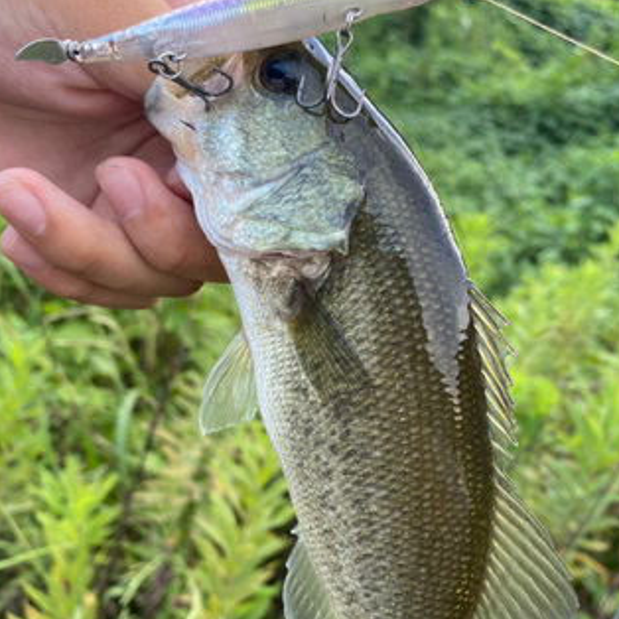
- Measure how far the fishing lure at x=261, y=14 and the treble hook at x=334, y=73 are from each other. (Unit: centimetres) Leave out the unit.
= 3.5
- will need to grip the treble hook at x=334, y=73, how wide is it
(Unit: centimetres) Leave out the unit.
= 1.5
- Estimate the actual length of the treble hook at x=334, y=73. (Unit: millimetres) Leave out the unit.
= 26
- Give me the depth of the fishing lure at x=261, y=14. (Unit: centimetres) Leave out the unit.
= 21.7
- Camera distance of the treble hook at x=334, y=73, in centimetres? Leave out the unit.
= 24.7
